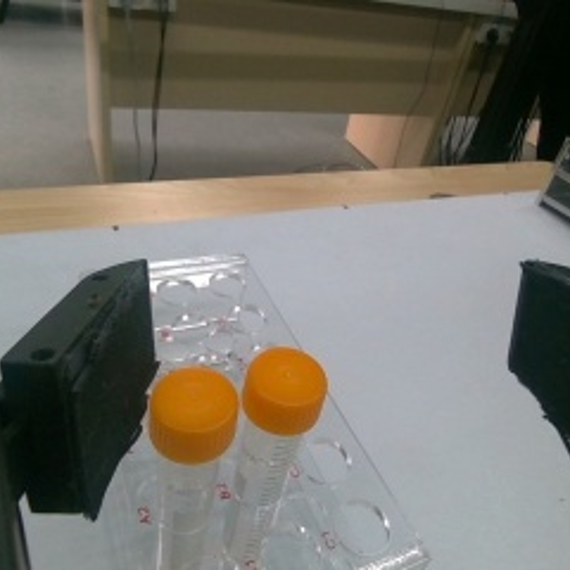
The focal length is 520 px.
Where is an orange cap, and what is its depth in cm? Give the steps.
Position in the image: (193, 397)
Edges: (193, 369), (193, 464)
Apparent size = 464 - 369 = 95 px
Actual size ≈ 2.2 cm
Distance from the camera = focal length · actual size / apparent size = 520 · 2.2 / 95 = 12.0 cm
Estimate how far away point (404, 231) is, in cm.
44.4
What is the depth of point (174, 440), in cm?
11.5
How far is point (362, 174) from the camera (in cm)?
57.0
